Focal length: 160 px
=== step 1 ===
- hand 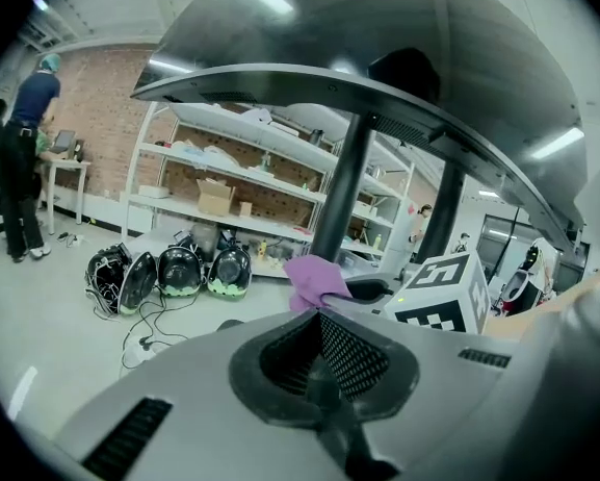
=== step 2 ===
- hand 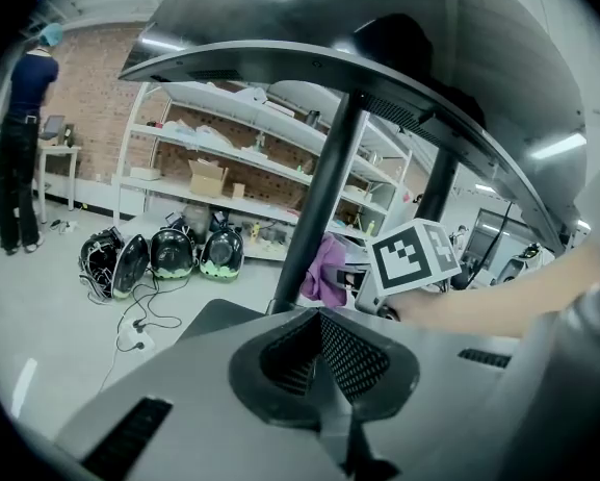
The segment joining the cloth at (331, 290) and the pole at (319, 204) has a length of 144 mm.
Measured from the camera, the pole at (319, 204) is 241 mm away.
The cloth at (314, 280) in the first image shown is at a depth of 227 mm.
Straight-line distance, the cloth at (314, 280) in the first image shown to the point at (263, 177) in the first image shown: 1245 mm.
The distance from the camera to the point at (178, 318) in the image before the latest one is 845 mm.
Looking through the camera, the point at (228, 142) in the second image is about 1156 mm away.
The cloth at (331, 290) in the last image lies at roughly 255 mm from the camera.
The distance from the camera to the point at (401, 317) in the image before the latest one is 105 mm.
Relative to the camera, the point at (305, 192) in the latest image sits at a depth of 2176 mm.
